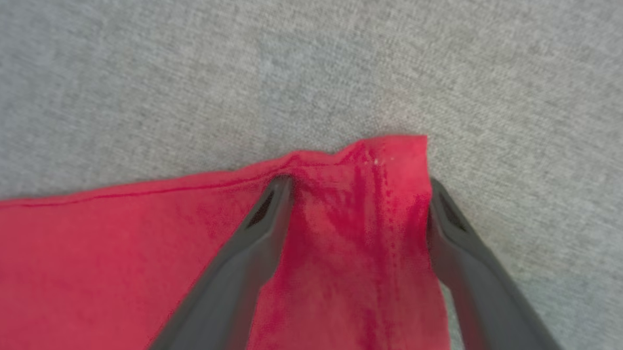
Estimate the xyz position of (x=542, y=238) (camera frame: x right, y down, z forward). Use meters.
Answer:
(0.069, 0.019, 0.091)

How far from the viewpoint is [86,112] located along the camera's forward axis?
0.095 meters

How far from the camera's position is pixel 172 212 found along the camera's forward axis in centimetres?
10.2

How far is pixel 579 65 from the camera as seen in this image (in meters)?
0.078

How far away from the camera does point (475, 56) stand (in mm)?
81

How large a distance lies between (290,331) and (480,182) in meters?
0.075

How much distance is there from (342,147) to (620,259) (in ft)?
0.302

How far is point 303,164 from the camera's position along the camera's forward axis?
0.092 meters

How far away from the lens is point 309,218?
0.098 m

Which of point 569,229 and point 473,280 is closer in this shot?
point 473,280

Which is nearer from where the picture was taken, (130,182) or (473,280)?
(473,280)

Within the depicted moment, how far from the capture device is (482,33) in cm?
7.9

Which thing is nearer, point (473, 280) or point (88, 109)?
point (473, 280)

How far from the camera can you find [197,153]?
0.093 metres

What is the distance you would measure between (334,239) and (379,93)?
4.5cm

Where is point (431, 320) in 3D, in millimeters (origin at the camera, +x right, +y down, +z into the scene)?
(38, 46, 100)

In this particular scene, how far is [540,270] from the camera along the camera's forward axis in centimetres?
9.3

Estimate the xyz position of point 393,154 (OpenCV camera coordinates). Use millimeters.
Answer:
(22, -6, 87)

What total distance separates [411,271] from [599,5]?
0.296 feet

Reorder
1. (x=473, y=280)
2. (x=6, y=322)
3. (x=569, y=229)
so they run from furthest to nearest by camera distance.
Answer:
(x=6, y=322)
(x=569, y=229)
(x=473, y=280)

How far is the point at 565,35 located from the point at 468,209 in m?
0.054

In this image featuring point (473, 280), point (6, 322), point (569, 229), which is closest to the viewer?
point (473, 280)
